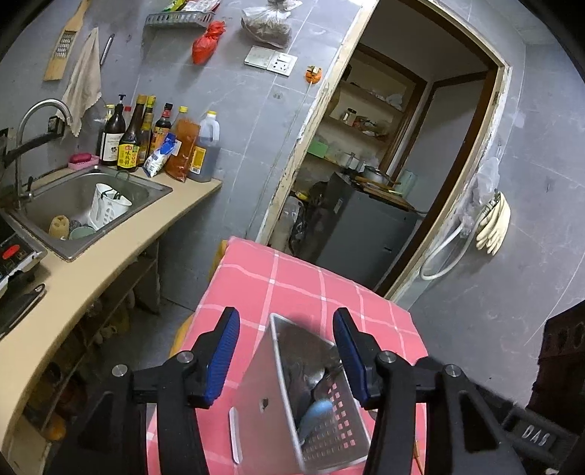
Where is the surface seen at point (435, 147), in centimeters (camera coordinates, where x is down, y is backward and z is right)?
(-65.1, -131.6, 101.0)

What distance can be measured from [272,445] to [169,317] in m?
1.16

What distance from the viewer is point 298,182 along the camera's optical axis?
2088 mm

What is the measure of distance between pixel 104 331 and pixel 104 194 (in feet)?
2.16

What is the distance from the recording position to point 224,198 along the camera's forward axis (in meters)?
0.86

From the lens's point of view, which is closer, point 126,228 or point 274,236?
point 126,228

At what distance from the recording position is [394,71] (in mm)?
1541

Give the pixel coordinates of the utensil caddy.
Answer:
[320, 428]

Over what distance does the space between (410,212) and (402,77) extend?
1.41 m

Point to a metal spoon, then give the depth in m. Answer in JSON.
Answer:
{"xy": [314, 376], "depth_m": 0.175}

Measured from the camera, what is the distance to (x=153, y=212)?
1.569ft

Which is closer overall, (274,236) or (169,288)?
(169,288)

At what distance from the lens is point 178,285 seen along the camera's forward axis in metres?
1.05

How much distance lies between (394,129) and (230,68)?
1721 mm

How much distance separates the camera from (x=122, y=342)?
773 millimetres

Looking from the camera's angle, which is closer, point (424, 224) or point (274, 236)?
point (424, 224)

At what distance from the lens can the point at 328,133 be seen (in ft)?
6.39

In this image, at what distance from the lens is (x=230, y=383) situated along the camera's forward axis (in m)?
0.23

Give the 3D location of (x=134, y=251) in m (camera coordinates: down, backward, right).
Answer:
(0.021, -0.354, -0.291)
